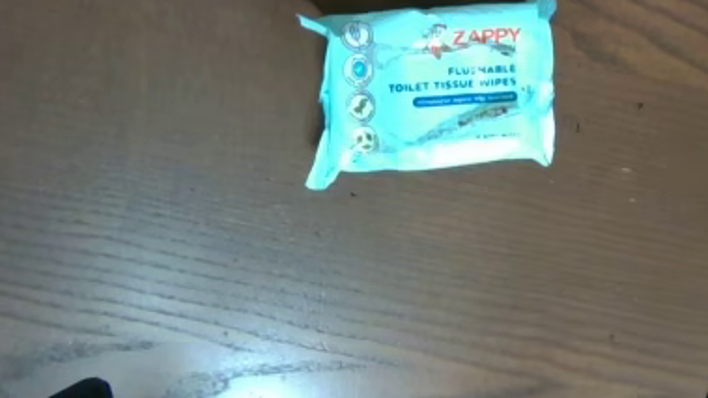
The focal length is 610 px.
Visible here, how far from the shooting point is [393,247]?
1.034 feet

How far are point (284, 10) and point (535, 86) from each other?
4.84 inches

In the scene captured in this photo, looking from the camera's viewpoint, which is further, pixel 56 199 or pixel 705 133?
pixel 705 133

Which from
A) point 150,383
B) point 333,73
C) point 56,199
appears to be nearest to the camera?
point 333,73

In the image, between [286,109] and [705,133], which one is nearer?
[286,109]

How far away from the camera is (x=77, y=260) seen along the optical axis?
0.970 feet

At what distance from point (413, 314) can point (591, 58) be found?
16.6 cm

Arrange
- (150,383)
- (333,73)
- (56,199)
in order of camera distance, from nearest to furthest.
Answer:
1. (333,73)
2. (56,199)
3. (150,383)

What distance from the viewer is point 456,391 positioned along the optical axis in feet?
1.10

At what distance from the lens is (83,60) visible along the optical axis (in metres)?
0.28

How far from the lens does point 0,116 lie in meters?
0.28

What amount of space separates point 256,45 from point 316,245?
0.10m

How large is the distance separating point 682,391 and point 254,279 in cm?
26.7

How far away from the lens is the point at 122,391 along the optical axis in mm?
310

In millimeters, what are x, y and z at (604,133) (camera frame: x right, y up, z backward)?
(137, 36, -320)

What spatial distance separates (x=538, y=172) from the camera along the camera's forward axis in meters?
0.32

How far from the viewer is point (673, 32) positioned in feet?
1.04

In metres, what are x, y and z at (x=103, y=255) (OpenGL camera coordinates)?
(-0.118, -0.027, -0.297)

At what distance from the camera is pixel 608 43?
12.29 inches

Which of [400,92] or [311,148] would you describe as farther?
[311,148]

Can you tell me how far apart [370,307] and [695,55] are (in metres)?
0.23

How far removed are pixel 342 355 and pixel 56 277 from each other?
0.14m

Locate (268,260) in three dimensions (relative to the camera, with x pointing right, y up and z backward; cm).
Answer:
(-4.2, -3.1, -30.8)
